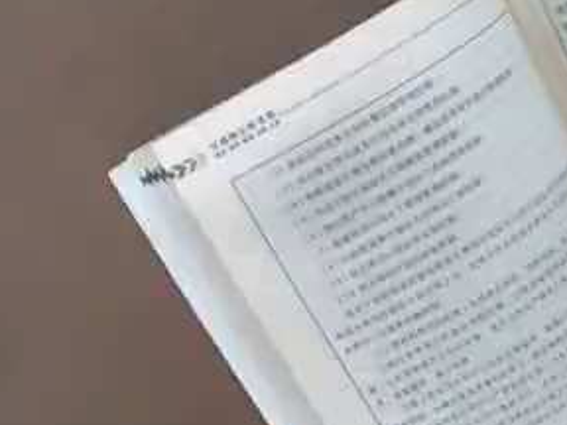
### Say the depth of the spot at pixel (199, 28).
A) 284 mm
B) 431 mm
A

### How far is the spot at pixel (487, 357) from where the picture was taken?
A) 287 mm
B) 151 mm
A

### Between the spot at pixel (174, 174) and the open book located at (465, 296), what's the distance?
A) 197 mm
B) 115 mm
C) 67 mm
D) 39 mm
B

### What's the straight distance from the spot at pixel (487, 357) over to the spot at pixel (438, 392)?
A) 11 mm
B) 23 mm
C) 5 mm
B

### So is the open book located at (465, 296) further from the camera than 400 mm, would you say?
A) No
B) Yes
A

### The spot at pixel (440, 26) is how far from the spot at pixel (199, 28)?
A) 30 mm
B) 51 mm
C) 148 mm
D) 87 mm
D

